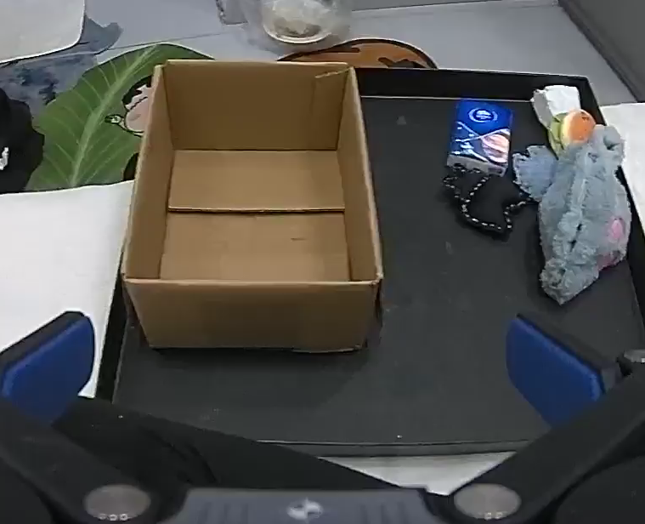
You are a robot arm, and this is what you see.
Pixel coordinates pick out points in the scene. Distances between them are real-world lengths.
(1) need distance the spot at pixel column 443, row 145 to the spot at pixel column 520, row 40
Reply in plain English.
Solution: My estimate is 39.8 inches.
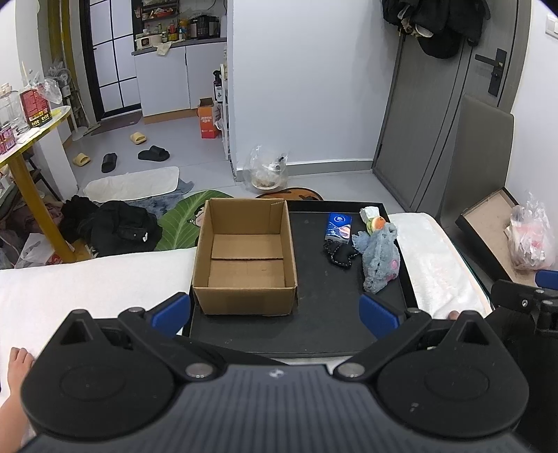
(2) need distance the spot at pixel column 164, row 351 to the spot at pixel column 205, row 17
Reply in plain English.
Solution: My estimate is 104.0 inches.
